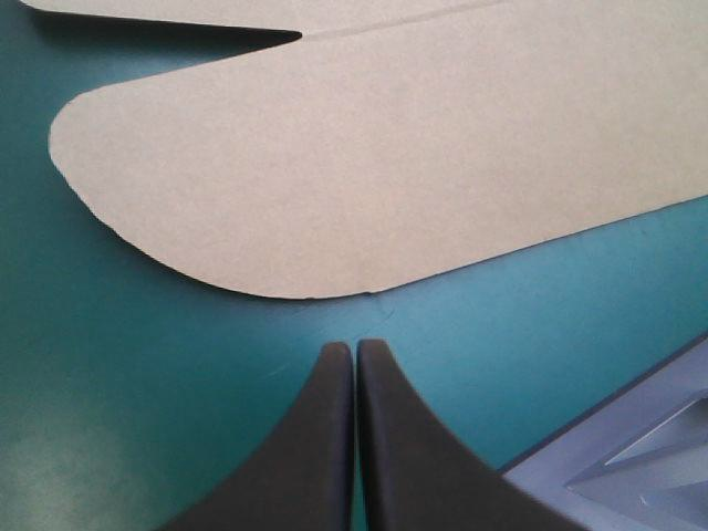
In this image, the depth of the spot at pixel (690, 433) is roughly 42cm.
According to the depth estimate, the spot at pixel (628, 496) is 39cm from the camera.
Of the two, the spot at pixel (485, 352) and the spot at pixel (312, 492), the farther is the spot at pixel (485, 352).
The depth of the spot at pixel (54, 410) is 18cm.
